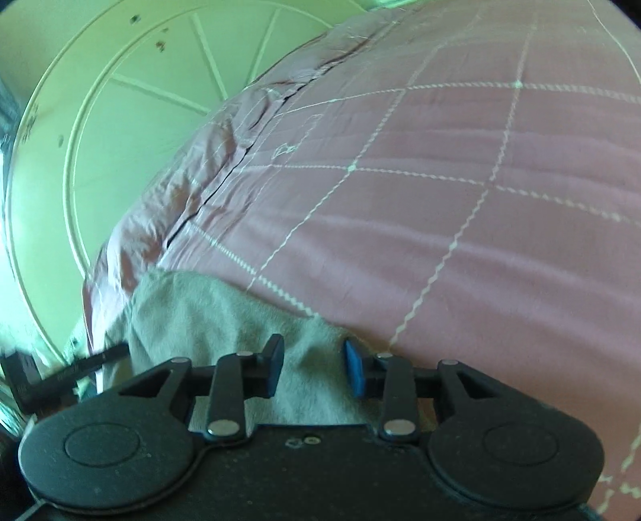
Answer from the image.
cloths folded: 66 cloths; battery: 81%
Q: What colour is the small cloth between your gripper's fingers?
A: The small cloth is a greyish green.
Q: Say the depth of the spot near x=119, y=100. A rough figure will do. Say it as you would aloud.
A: six hundred sixty-three millimetres
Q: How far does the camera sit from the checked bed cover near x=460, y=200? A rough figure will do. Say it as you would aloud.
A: two hundred six millimetres
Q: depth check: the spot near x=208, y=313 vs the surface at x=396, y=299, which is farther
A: the spot near x=208, y=313
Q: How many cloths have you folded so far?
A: I have folded 66 cloths so far.
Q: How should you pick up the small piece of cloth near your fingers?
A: Pinch a loose fold and lift gently
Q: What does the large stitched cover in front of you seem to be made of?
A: Quilted fabric
